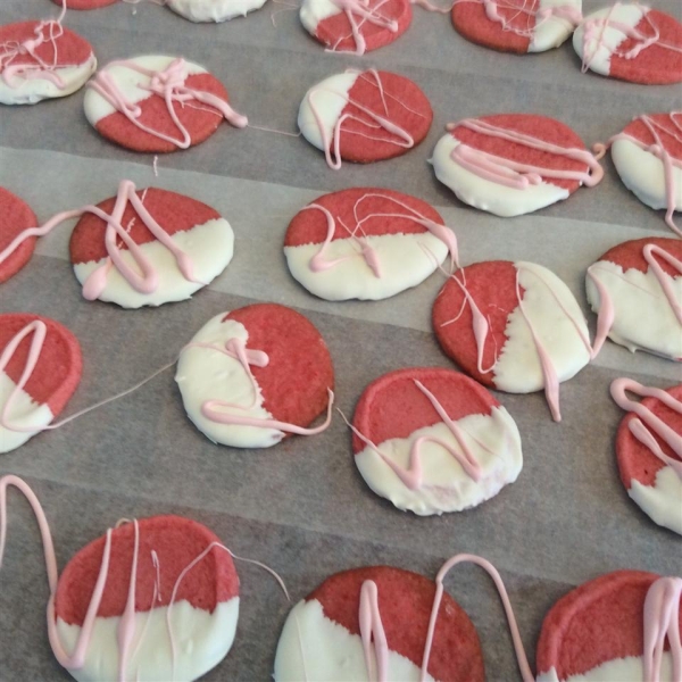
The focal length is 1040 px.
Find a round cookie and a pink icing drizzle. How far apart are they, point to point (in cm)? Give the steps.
Round cookie: pixel (434, 440), depth ≈ 35.8 cm
Pink icing drizzle: pixel (164, 90), depth ≈ 44.4 cm
Difference in the image plane ≈ 17.7 cm
Depth difference = 44.4 - 35.8 = 8.6 cm
Distance = √(difference in the image plane² + depth difference²) = √(17.7² + 8.6²) = 19.7 cm
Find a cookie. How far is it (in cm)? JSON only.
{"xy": [366, 244], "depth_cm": 39.7}
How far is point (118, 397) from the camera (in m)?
0.38
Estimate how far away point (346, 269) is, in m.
0.39
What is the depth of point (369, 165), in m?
0.43
